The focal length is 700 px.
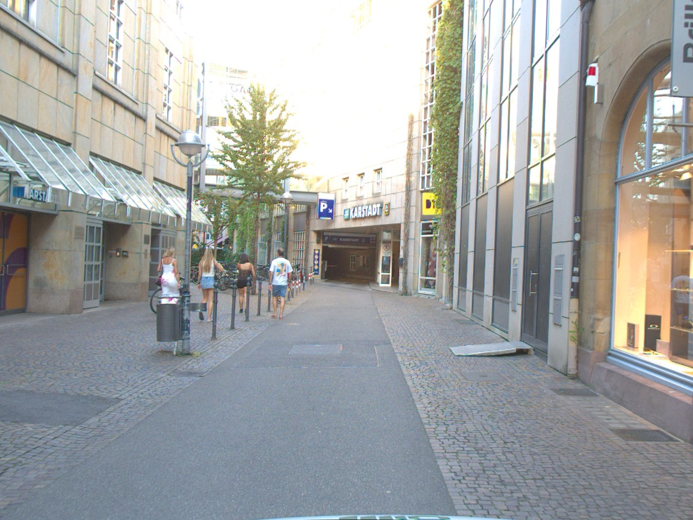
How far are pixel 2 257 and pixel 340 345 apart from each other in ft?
26.7

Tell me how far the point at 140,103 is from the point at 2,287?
315 inches

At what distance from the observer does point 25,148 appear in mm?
14737

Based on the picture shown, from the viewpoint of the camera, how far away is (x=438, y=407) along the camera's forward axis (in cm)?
738

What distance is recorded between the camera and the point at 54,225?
1674cm

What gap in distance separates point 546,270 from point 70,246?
11.2 metres

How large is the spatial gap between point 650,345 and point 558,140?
127 inches

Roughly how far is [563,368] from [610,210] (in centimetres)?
235

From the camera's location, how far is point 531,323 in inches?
486

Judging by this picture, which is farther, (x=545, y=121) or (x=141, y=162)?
(x=141, y=162)

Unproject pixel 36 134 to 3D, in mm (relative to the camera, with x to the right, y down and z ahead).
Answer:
(-6605, -2559, 15003)

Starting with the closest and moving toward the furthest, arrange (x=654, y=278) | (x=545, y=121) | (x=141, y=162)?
1. (x=654, y=278)
2. (x=545, y=121)
3. (x=141, y=162)

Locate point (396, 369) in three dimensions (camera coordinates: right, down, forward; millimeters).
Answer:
(709, 1471, 9835)

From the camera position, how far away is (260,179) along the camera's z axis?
30.6m

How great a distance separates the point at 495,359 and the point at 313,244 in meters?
35.9

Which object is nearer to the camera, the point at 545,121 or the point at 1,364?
the point at 1,364

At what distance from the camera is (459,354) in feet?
38.0

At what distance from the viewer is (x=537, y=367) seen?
1013cm

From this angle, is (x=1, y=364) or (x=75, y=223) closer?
(x=1, y=364)

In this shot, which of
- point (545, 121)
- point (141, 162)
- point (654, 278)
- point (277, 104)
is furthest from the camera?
point (277, 104)

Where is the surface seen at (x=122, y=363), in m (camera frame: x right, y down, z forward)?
(-3.26, 1.44, 10.27)

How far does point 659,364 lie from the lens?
7.52 m

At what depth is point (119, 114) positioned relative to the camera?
19.7 m
